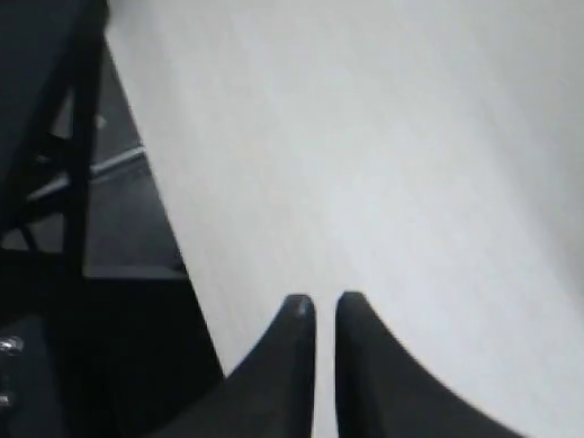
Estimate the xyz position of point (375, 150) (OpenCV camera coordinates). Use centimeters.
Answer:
(4.5, -3.7, 29.4)

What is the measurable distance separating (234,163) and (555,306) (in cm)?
17.4

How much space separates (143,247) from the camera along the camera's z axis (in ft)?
3.468

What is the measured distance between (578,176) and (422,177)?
0.078 meters

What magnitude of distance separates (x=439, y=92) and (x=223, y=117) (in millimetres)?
120

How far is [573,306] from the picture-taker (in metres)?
0.258

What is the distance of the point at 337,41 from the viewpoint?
322 millimetres

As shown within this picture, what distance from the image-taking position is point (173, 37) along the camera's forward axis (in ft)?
1.090

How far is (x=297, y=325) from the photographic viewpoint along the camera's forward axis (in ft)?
0.325

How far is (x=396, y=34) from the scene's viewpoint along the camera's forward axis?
1.050 feet

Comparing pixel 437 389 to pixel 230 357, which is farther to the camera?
pixel 230 357

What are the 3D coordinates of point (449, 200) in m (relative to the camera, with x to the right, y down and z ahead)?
(0.080, -0.009, 0.281)

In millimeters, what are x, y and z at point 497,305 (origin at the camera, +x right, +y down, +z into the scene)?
(97, 41, 261)

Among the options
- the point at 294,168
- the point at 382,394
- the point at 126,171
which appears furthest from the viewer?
the point at 126,171

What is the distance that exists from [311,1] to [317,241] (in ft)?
0.502

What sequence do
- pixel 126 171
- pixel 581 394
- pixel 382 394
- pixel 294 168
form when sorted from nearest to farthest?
pixel 382 394 → pixel 581 394 → pixel 294 168 → pixel 126 171

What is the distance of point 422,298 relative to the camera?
0.869 feet

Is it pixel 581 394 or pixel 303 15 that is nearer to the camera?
pixel 581 394

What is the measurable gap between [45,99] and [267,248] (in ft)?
0.450

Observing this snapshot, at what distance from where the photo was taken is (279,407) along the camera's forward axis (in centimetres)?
7.2

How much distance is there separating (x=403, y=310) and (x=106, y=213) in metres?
0.927

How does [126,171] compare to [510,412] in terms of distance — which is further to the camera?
[126,171]

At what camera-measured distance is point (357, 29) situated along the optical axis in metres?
0.324
